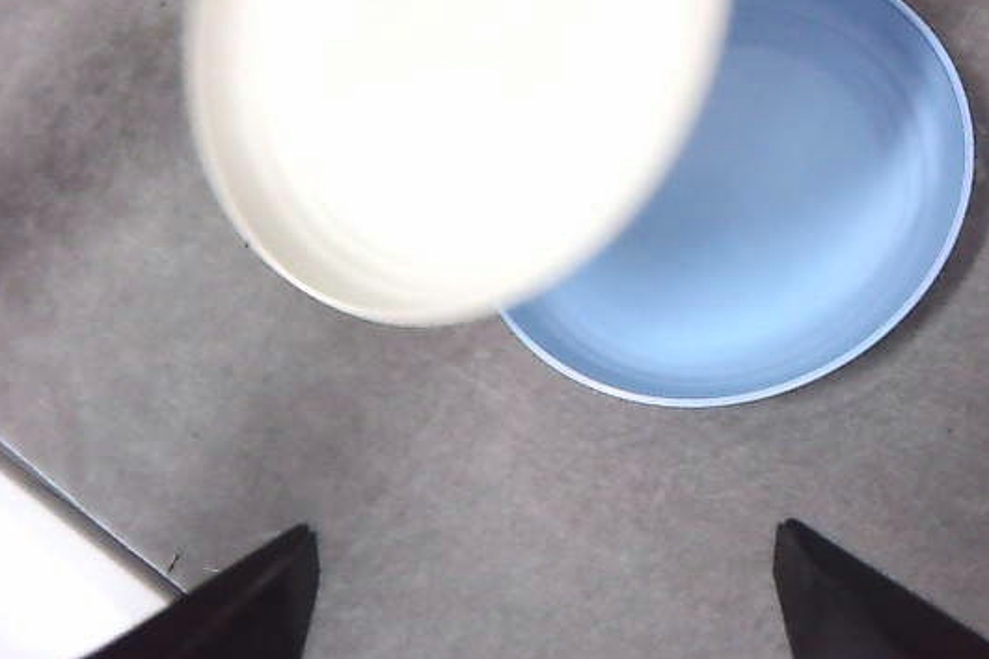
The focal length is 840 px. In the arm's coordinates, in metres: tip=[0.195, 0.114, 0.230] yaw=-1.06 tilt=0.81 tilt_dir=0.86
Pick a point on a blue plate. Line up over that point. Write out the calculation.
Blue plate: pixel (790, 203)
Spot straight below the gripper: (738, 629)
Error right in the image: about 0.035 m
Error up in the image: about 0.164 m
Image right, in the arm's axes = (cos(yaw), sin(yaw)) = (cos(-1.06), sin(-1.06)) = (0.489, -0.872)
Image up, in the arm's axes = (-sin(yaw), cos(yaw)) = (0.872, 0.489)
Move = error right * image right + error up * image up = 0.035 * (0.489, -0.872) + 0.164 * (0.872, 0.489) = (0.160, 0.050) m
Goal = tip + move = (0.195, 0.114) + (0.160, 0.050) = (0.355, 0.164) m
Distance to move = sqrt(0.160^2 + 0.050^2) = 0.168 m
Lined up already (within 0.02 m)? 0.168 >= 0.02, so no
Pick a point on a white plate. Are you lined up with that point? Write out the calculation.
White plate: pixel (455, 92)
Spot straight below the gripper: (738, 629)
Error right in the image: about -0.067 m
Error up in the image: about 0.167 m
Image right, in the arm's axes = (cos(yaw), sin(yaw)) = (cos(-1.06), sin(-1.06)) = (0.489, -0.872)
Image up, in the arm's axes = (-sin(yaw), cos(yaw)) = (0.872, 0.489)
Move = error right * image right + error up * image up = -0.067 * (0.489, -0.872) + 0.167 * (0.872, 0.489) = (0.113, 0.140) m
Goal = tip + move = (0.195, 0.114) + (0.113, 0.140) = (0.308, 0.254) m
Distance to move = sqrt(0.113^2 + 0.140^2) = 0.180 m
Lined up (within 0.02 m)? 0.180 >= 0.02, so no
